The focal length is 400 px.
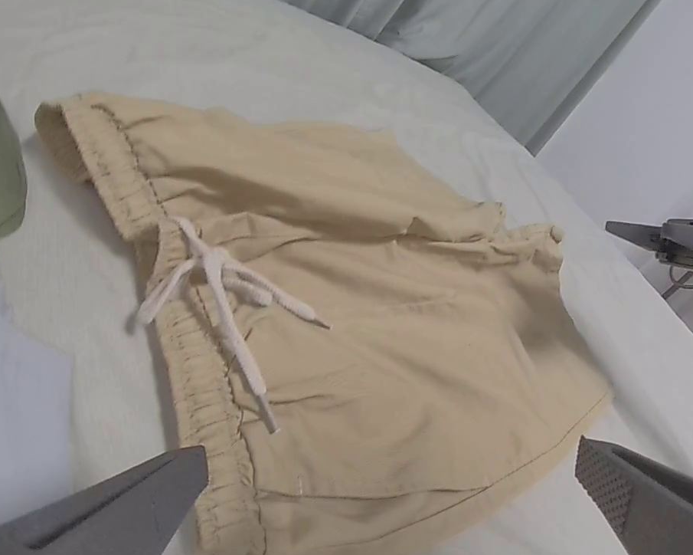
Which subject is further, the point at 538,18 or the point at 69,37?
the point at 538,18

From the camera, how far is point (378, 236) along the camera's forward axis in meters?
0.330

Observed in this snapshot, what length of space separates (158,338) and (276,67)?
0.504 metres

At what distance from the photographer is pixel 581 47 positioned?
5.071 ft

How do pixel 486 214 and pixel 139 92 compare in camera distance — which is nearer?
pixel 139 92

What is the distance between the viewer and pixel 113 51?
1.181 ft

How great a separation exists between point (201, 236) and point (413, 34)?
1.398 metres

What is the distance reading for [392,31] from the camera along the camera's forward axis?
127.0 centimetres

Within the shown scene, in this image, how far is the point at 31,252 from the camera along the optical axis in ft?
0.642

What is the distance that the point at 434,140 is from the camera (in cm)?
71.0

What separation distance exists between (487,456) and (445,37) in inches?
59.48

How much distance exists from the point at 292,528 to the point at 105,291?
15.8 centimetres

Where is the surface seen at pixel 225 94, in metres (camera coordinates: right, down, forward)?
(-0.140, -0.205, 0.417)

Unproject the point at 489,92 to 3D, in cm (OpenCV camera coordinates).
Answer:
(65.6, -85.8, 165.2)

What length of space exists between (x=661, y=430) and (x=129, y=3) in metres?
0.962

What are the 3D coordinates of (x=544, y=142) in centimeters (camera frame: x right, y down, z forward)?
(112.2, -76.1, 201.1)

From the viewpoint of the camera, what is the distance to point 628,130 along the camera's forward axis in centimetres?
169.9

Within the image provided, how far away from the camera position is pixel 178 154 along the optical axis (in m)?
0.222

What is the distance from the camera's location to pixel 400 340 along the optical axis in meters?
0.290

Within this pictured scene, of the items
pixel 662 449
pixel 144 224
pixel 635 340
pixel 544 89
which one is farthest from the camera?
pixel 544 89

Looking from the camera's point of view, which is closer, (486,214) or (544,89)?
(486,214)

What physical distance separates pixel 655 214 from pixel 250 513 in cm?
234.4

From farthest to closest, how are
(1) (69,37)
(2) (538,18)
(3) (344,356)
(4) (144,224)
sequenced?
(2) (538,18), (1) (69,37), (3) (344,356), (4) (144,224)
